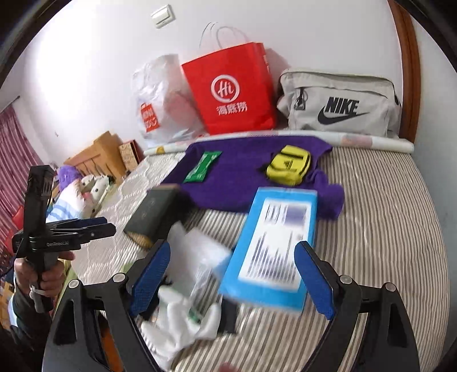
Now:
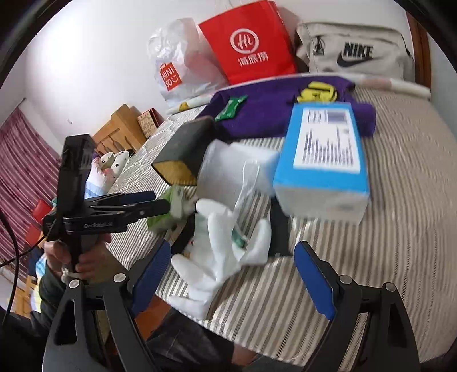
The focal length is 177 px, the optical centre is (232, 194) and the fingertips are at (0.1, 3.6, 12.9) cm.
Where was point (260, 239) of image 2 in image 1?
[210, 322]
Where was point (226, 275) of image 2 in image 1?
[183, 346]
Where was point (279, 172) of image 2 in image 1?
[225, 280]
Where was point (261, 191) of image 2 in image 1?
[216, 278]
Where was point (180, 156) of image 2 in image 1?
[146, 230]
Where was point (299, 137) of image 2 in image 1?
[251, 240]
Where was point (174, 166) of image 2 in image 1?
[141, 236]
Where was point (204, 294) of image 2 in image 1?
[167, 353]
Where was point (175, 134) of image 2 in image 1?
[144, 199]
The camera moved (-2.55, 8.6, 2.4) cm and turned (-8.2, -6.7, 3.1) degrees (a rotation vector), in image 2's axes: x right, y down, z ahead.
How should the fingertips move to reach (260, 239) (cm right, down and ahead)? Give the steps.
Same point in image 1: (210, 322)
Lens distortion: too large to triangulate
Estimated depth ~ 17.3 cm
Right of the camera = (x - centre x) * depth / focal length = (260 - 232) * 17.3 / 177 = 2.7 cm
Down from the camera = (y - centre y) * depth / focal length = (239 - 194) * 17.3 / 177 = 4.4 cm
Offset = (right, down, depth) - fingertips = (2.7, 4.4, 17.3) - (0.1, 3.6, 12.9) = (2.6, 0.8, 4.4) cm
If I closed now, would that point be between the fingertips? no
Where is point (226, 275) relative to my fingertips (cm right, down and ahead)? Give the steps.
Same point in image 1: (183, 346)
Lens distortion: too large to triangulate
Estimated depth ~ 15.5 cm
Right of the camera ~ -0.6 cm
Down from the camera ~ 7.7 cm
Offset = (right, down, depth) - fingertips = (-0.6, 7.7, 15.5) - (0.1, 3.6, 12.9) = (-0.7, 4.1, 2.6) cm
If I closed now, would that point be between the fingertips? no
